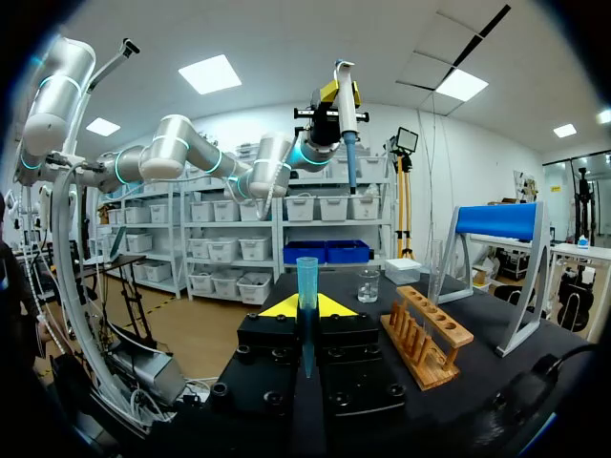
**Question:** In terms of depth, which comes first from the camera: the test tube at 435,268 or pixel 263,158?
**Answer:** test tube at 435,268

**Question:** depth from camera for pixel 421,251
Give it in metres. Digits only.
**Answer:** 2.44

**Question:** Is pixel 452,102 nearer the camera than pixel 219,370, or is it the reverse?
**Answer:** pixel 219,370

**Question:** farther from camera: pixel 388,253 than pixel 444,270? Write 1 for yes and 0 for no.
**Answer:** 1

